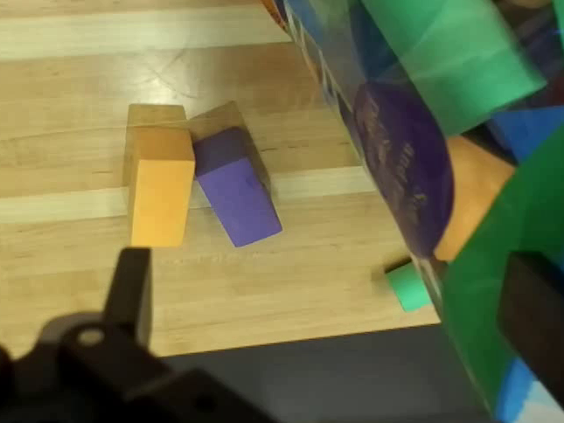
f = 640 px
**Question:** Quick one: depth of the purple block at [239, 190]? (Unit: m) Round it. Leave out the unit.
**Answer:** 0.43

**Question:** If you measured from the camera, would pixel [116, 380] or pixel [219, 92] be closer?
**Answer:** pixel [116, 380]

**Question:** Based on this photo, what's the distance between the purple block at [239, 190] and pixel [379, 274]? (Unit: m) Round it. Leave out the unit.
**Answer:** 0.19

